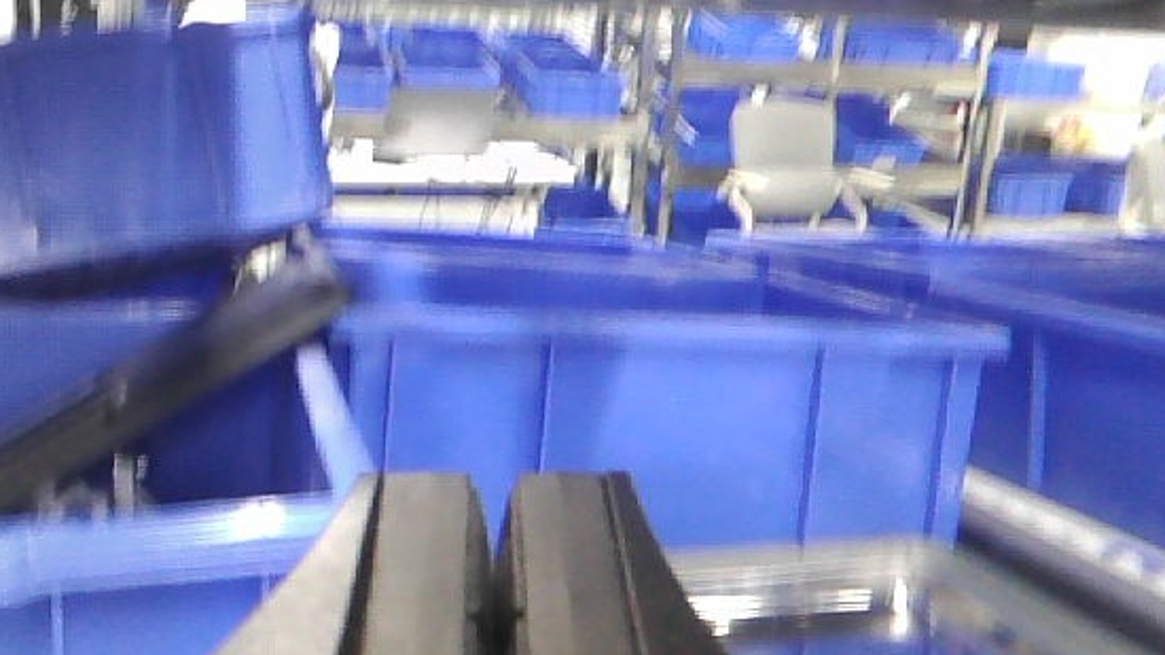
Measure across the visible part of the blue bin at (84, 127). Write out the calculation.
Actual span ≈ 17.3 cm
Opposite edges: (76, 34), (98, 262)
Span in the image = √((98 - 76)² + (262 - 34)²) = 229 px
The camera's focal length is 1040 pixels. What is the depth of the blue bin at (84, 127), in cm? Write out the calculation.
Distance from the camera = focal length × actual span / span in the image = 1040 × 17.3 / 229 = 78.6 cm
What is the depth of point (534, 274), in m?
1.010
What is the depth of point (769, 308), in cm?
99.9
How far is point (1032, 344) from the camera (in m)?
0.828
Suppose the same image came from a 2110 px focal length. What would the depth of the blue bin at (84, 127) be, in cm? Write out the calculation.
Distance from the camera = focal length × actual span / span in the image = 2110 × 17.3 / 229 = 159.4 cm
